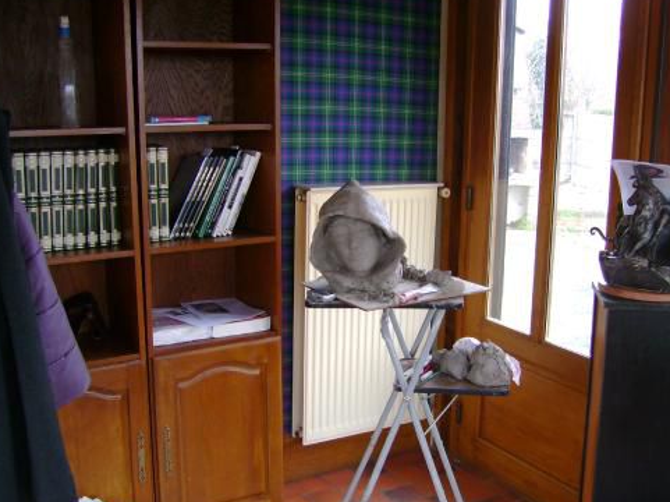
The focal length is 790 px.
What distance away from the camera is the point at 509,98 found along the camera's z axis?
3.09m

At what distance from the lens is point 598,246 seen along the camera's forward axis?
273 cm

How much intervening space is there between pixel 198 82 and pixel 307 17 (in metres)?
0.50

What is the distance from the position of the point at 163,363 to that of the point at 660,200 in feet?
5.23

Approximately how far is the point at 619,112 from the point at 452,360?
101 centimetres

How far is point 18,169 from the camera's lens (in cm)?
237

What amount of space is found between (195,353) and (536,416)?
1.35m

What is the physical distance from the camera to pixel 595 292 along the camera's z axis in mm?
2241

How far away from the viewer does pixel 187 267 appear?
292 cm

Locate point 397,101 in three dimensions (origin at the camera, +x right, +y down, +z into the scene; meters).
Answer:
(0.26, -0.62, 3.24)

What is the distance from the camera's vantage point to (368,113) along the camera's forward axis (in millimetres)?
3178

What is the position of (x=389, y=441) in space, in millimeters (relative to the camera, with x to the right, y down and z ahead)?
(160, 558, 2316)

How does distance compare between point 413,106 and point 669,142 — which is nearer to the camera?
point 669,142

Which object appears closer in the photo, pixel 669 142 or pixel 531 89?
pixel 669 142

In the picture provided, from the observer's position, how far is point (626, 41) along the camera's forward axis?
99.6 inches

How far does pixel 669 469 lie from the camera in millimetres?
2198

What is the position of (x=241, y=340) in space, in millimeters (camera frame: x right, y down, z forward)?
(-320, 308, 2714)

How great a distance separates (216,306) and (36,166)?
81cm

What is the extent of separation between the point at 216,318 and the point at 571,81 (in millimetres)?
1503

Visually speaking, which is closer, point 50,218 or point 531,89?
point 50,218

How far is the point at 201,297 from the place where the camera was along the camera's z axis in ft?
9.76
